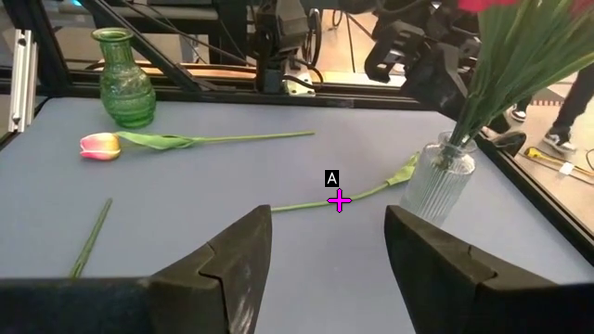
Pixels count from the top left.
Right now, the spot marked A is 28 centimetres from the gripper tips.
